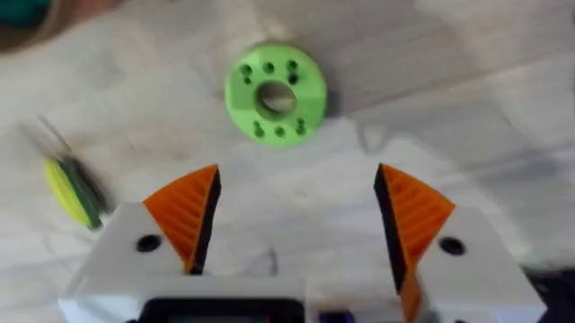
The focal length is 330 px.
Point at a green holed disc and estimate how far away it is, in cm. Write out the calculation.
Position in the image: (276, 70)
Endpoints: (225, 95), (326, 95)
Span in the image = 326 - 225 = 101 px
Physical span ≈ 8.6 cm
Depth = focal length * physical span / span in the image = 330 * 8.6 / 101 = 28.1 cm
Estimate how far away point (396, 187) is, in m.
0.202
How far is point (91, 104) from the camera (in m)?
0.332
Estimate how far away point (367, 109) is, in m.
0.296
